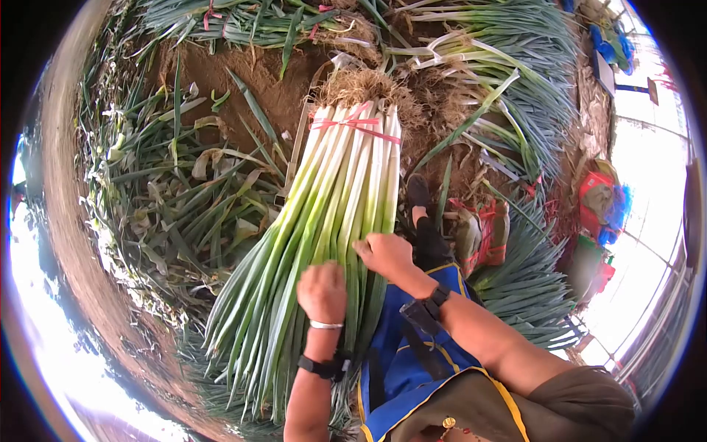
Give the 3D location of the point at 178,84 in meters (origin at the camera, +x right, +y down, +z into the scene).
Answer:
(-0.800, -0.594, 0.649)

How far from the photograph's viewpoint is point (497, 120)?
0.834 metres

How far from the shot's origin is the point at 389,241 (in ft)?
1.352

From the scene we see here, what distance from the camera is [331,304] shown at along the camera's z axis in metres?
0.363

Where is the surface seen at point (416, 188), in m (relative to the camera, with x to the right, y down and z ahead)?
(0.245, -0.115, 0.896)

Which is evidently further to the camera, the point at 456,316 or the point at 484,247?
the point at 484,247

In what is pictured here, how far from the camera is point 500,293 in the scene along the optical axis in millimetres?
821

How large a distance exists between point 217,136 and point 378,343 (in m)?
0.958

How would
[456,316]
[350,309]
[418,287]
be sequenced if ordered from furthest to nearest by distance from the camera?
[350,309] → [418,287] → [456,316]

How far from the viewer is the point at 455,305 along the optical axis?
1.043 ft

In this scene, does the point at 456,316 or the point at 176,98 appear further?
the point at 176,98

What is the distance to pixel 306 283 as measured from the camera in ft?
1.233

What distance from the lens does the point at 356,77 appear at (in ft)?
1.493

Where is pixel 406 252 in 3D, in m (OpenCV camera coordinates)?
(0.092, 0.066, 0.407)

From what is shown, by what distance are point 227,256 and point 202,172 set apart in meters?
0.376

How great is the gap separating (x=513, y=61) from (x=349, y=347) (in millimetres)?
1151

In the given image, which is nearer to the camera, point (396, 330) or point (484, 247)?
point (396, 330)

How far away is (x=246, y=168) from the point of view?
82.9 centimetres

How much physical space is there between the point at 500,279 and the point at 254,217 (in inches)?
43.52

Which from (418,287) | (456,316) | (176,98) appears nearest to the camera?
(456,316)

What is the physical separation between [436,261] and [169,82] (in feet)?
4.438

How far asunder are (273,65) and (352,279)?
0.833 m

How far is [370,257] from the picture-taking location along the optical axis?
40.8cm
